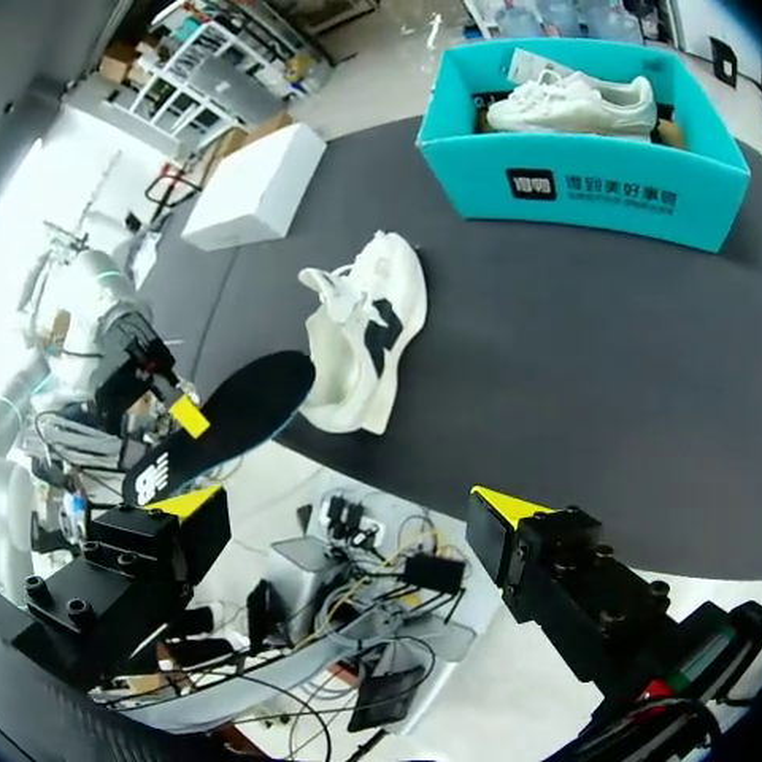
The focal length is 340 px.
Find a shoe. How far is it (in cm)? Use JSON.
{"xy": [364, 326], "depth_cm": 39.3}
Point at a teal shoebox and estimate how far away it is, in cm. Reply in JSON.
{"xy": [586, 178], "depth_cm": 25.4}
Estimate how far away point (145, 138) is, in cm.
324.5
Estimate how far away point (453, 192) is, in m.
0.391
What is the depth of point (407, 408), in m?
0.434
